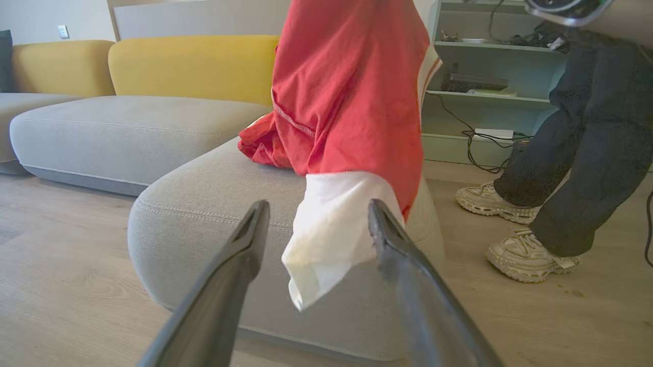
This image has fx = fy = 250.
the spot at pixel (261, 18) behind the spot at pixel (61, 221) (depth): 0.47 m.
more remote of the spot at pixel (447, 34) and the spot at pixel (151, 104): The spot at pixel (447, 34).
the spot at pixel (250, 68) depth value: 1.23 m.
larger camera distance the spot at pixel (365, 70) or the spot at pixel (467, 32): The spot at pixel (467, 32).
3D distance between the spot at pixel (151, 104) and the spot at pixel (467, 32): 1.63 m.
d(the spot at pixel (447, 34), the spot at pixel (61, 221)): 1.96 m.
